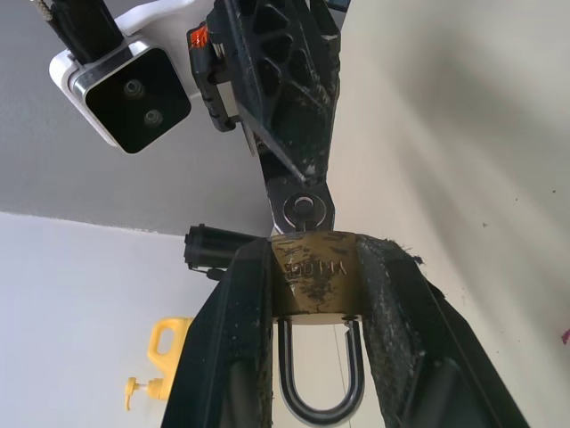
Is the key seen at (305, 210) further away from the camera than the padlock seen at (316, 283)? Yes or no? Yes
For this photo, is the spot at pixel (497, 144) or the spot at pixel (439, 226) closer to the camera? The spot at pixel (497, 144)
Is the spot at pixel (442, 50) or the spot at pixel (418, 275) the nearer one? The spot at pixel (418, 275)
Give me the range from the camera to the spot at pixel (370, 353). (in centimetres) About 8.4 cm
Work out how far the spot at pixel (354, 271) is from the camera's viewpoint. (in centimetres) About 8.6 cm
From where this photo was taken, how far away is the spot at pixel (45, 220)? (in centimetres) About 86.7 cm
